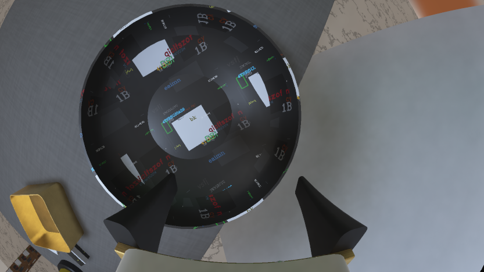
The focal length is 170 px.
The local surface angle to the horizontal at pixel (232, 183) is 45 degrees.
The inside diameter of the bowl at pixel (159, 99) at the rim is 22.2 cm.
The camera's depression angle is 73 degrees.
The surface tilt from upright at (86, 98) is 6 degrees.
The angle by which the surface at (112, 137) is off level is 48 degrees.
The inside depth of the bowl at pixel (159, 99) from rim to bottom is 6.8 cm.
